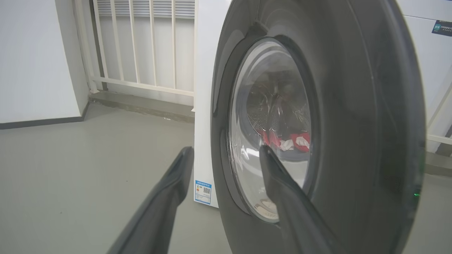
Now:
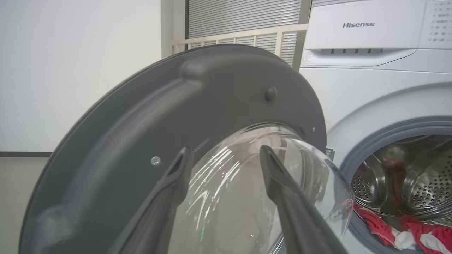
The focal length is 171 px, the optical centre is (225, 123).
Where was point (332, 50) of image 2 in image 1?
out of view
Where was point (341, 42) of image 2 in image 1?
out of view
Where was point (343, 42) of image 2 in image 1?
out of view
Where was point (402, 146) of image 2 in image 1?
[292, 84]
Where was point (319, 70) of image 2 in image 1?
[217, 8]
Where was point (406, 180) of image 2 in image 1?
[295, 110]
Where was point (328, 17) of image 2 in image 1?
out of view
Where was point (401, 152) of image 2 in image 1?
[291, 89]
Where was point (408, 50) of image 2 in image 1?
out of view
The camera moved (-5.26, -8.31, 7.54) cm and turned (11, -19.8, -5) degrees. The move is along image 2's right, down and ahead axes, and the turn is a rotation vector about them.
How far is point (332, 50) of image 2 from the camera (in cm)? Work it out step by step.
In image 1: out of view, so can't triangulate
Estimated depth ≈ 35.7 cm
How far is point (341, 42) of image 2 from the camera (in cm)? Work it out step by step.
In image 1: out of view, so can't triangulate
Estimated depth ≈ 34.0 cm
